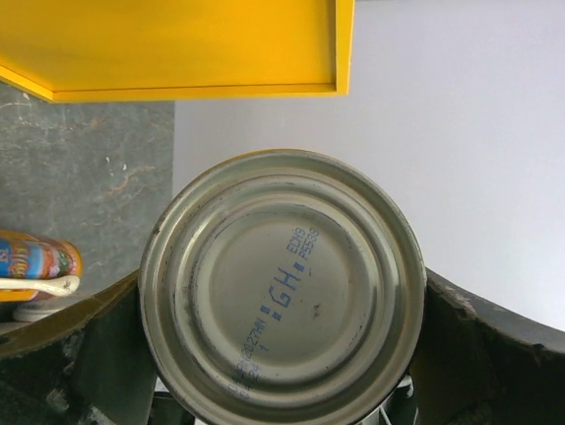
Estimate the camera's range to point (x=298, y=333). Use cm. Roughly is fine. 11 cm
what's the real distance point (x=160, y=83) to point (x=435, y=232)
Use cm. Roughly is fine. 60 cm
Looking at this photo, what's the depth of point (x=160, y=83)? Use cm. Roughly is fine. 41 cm
Find the depth of point (x=323, y=137). Use cm. Roughly is fine. 81 cm
Depth comparison between point (x=70, y=389) and point (x=435, y=232): which is farther? point (x=435, y=232)
Compute the depth of point (x=477, y=302) in camera coordinates. Use cm. Roughly is fine. 10 cm
need distance point (x=357, y=246) to point (x=323, y=137)
Use cm. Roughly is fine. 72 cm
